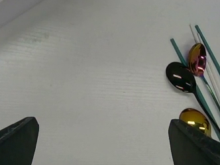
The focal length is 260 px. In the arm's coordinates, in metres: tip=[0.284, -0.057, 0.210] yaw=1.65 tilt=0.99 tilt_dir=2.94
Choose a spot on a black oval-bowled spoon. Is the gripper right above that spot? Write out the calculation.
Black oval-bowled spoon: pixel (180, 77)
Going straight down, the gripper lands at: (50, 114)
Offset right in the picture: about 0.187 m
Offset up in the picture: about 0.053 m
Picture right, in the arm's axes = (cos(yaw), sin(yaw)) = (cos(1.65), sin(1.65)) = (-0.079, 0.997)
Picture up, in the arm's axes = (-sin(yaw), cos(yaw)) = (-0.997, -0.079)
Move = offset right * picture right + offset up * picture up = 0.187 * (-0.079, 0.997) + 0.053 * (-0.997, -0.079) = (-0.068, 0.182) m
Goal = tip + move = (0.284, -0.057) + (-0.068, 0.182) = (0.216, 0.125) m
Distance to move = sqrt((-0.068)^2 + 0.182^2) = 0.194 m
Lined up (within 0.02 m)? 0.194 >= 0.02, so no
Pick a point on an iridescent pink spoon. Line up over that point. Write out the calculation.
Iridescent pink spoon: pixel (197, 58)
Going straight down, the gripper lands at: (50, 114)
Offset right in the picture: about 0.209 m
Offset up in the picture: about 0.082 m
Picture right, in the arm's axes = (cos(yaw), sin(yaw)) = (cos(1.65), sin(1.65)) = (-0.079, 0.997)
Picture up, in the arm's axes = (-sin(yaw), cos(yaw)) = (-0.997, -0.079)
Move = offset right * picture right + offset up * picture up = 0.209 * (-0.079, 0.997) + 0.082 * (-0.997, -0.079) = (-0.098, 0.202) m
Goal = tip + move = (0.284, -0.057) + (-0.098, 0.202) = (0.186, 0.145) m
Distance to move = sqrt((-0.098)^2 + 0.202^2) = 0.225 m
Lined up to begin with (within 0.02 m)? 0.225 >= 0.02, so no
